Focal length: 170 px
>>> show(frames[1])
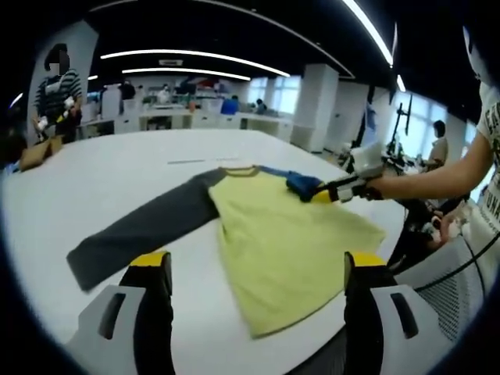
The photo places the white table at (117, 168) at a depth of 39 centimetres.
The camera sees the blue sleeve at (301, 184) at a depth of 44 centimetres.
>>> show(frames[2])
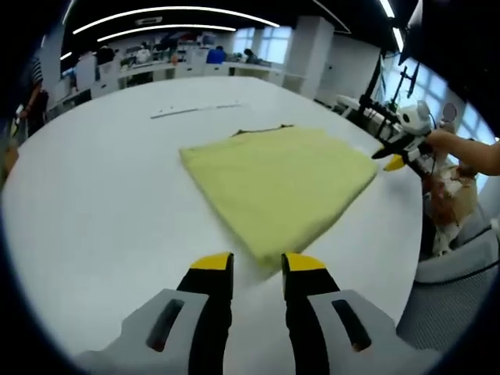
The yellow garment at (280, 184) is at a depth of 22 centimetres.
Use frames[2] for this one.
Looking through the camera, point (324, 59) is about 315 centimetres away.
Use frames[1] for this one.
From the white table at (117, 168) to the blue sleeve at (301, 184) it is 58 centimetres.
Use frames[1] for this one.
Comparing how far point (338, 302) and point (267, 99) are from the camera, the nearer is point (338, 302).
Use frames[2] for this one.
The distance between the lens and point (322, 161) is 29 centimetres.
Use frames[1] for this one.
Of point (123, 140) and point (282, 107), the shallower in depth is point (123, 140).
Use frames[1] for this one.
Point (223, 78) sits 502 centimetres from the camera.
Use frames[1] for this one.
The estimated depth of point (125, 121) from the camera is 160 centimetres.
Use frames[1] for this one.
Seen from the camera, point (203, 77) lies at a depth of 470 centimetres.
